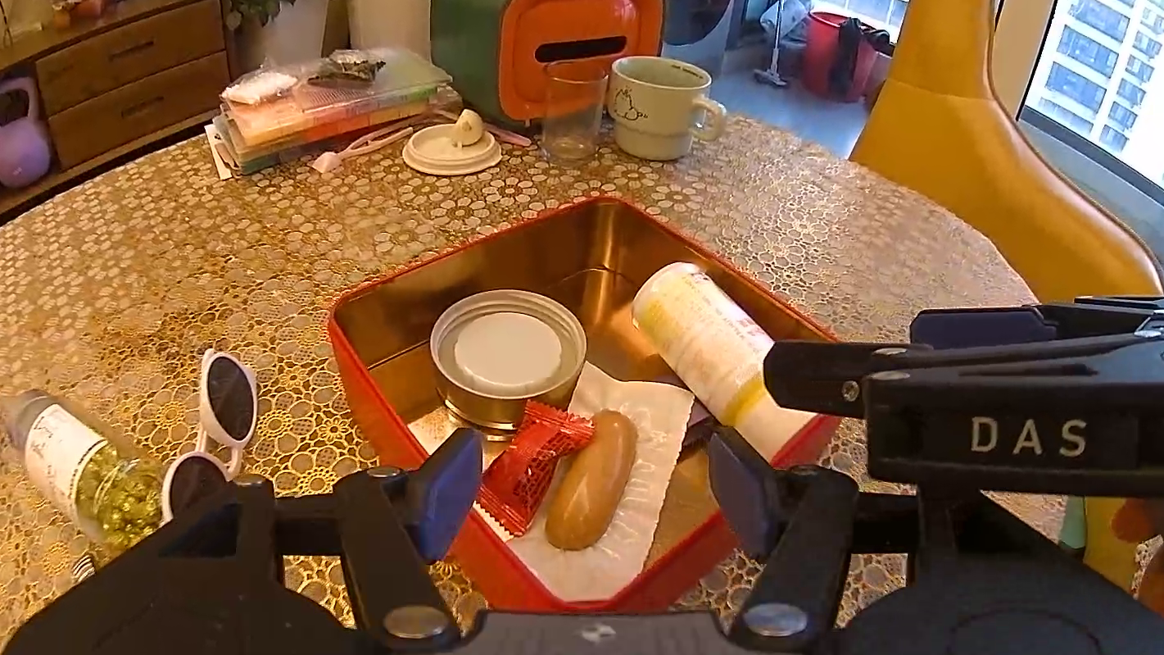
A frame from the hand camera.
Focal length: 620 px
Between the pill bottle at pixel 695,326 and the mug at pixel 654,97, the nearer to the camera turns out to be the pill bottle.
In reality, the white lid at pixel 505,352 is 53 mm wide.
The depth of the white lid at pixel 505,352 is 298 mm.
